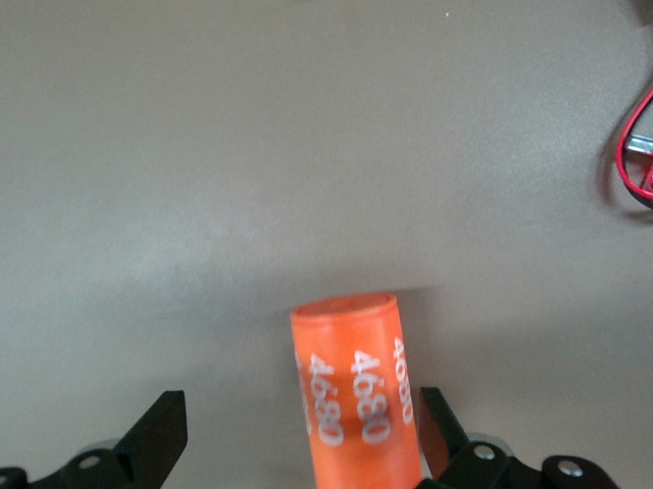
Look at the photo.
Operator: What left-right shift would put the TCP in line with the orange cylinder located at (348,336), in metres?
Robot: right: 0.017
